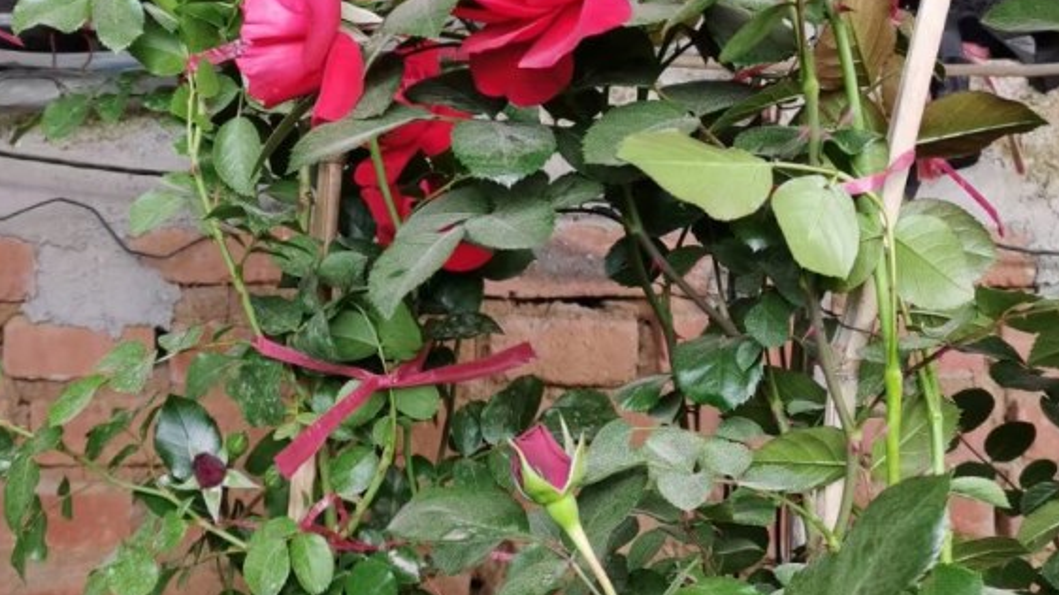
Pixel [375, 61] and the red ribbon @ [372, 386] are 8 inches apart.
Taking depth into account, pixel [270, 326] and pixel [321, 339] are 2 inches apart.
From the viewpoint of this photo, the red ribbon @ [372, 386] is 45 inches away.
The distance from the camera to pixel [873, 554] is 29 inches.
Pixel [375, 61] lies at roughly 40 inches from the camera.
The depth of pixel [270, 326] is 46 inches.
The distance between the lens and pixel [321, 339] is 45 inches.
